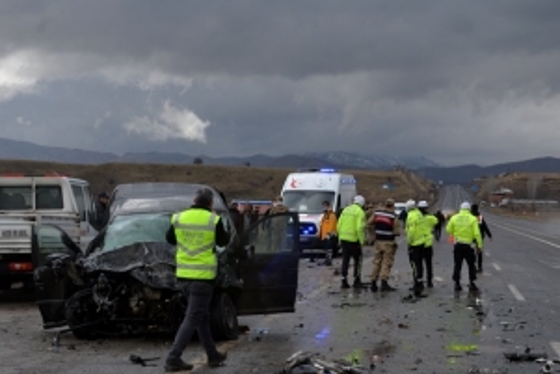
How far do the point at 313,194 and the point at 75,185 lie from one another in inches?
454

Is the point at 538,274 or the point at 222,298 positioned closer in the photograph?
the point at 222,298

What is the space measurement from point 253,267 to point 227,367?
2.51 meters

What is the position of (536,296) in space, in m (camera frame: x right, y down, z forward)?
(4.81, 2.07, 16.62)

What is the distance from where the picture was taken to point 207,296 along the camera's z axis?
31.9ft

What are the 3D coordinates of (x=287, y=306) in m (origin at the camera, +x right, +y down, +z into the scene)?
(0.11, 1.57, 12.04)

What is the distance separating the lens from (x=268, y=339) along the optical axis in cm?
1168

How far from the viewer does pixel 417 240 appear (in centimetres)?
1780

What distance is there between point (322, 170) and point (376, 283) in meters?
13.1

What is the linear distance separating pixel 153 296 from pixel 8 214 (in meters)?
6.57

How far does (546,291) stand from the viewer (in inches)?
698

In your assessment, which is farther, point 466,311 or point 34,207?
point 34,207

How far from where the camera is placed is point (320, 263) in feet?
87.1

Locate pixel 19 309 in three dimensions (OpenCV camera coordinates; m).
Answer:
(-4.28, 2.05, 15.82)

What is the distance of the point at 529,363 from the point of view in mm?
9430

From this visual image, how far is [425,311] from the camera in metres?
14.4

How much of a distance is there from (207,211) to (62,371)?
2177 mm

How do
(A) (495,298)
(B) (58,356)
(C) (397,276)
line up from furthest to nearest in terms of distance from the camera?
(C) (397,276)
(A) (495,298)
(B) (58,356)

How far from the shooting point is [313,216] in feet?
92.1

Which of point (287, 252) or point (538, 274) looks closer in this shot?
point (287, 252)

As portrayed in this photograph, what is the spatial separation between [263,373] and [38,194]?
1084 cm

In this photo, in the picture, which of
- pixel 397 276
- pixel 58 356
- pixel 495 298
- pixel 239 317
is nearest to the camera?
pixel 58 356

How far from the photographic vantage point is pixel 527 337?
11.4 meters
